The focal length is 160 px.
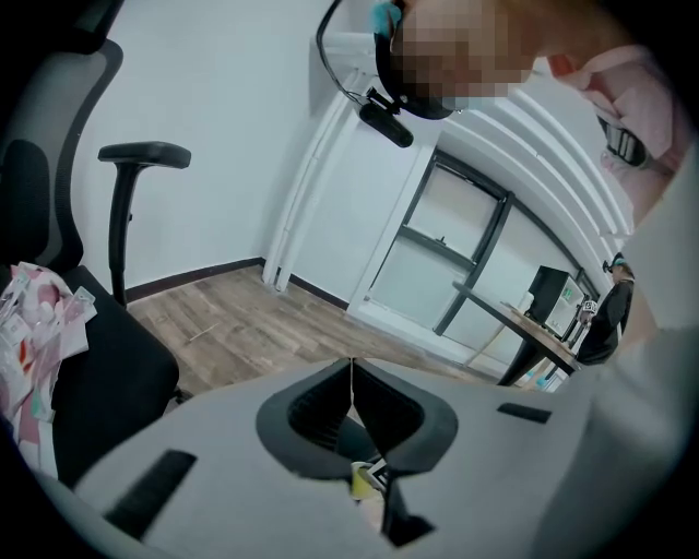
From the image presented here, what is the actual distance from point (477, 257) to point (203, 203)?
2.264m

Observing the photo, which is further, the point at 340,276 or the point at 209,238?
the point at 340,276

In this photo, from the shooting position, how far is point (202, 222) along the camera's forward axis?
0.793 meters

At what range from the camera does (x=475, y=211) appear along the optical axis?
131.8cm

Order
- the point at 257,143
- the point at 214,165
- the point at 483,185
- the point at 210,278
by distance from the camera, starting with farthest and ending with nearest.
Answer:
the point at 483,185 → the point at 210,278 → the point at 257,143 → the point at 214,165

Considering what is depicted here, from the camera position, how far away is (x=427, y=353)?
4.462 feet

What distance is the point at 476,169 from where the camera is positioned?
1.177m

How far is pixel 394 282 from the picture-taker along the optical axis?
64.25 inches

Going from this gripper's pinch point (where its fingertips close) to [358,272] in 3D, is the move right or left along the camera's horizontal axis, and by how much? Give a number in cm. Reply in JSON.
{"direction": "right", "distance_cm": 7.6}

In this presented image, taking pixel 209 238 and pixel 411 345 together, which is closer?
pixel 209 238

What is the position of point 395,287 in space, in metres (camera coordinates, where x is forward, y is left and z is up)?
(1.642, -0.483, -0.111)

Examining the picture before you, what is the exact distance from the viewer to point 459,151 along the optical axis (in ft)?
3.564

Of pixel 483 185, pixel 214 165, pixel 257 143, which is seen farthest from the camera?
pixel 483 185

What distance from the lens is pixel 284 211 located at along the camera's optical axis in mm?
1156

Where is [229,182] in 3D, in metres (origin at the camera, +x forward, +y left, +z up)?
(0.842, 0.773, 0.613)

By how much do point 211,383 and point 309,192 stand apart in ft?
4.151

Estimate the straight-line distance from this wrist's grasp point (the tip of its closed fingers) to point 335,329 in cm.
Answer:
112.7

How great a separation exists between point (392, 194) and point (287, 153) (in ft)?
3.155

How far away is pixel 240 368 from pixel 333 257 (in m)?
1.042

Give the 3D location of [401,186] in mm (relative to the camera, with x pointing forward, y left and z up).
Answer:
(1149, -409, 708)

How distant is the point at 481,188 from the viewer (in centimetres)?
122.7

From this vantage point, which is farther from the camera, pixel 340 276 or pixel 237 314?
pixel 340 276

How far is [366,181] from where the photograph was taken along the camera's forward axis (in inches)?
46.72

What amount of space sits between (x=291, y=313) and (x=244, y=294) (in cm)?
37.5

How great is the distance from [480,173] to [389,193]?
101.7cm

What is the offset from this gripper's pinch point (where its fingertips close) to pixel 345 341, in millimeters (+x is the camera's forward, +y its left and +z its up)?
(991, 30, -397)

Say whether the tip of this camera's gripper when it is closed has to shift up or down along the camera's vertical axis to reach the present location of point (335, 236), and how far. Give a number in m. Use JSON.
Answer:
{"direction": "up", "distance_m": 0.392}
